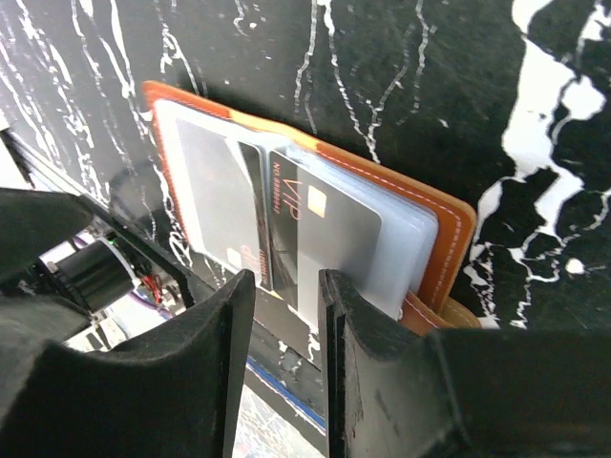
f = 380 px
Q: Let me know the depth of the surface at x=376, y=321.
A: Approx. 8.9 cm.
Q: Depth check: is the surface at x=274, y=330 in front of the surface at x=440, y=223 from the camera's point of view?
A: Nope.
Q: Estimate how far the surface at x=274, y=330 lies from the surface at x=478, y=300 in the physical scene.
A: Approx. 15.3 cm.
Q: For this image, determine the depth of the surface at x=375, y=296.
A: Approx. 13.6 cm.
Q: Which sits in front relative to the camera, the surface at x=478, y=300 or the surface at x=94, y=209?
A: The surface at x=478, y=300.
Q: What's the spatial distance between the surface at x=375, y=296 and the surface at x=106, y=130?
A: Approx. 23.1 cm.
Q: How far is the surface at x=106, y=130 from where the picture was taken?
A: Approx. 26.5 cm.
